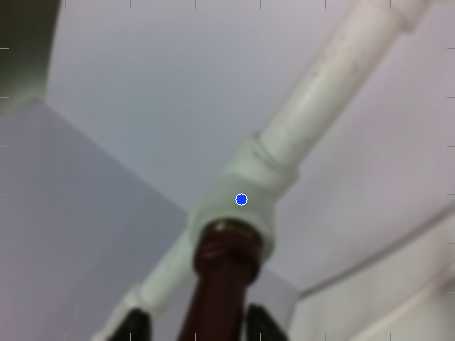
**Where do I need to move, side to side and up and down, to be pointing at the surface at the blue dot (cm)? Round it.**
Right 2 cm, then up 2 cm

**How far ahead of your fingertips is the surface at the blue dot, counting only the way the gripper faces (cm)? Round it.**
About 4 cm

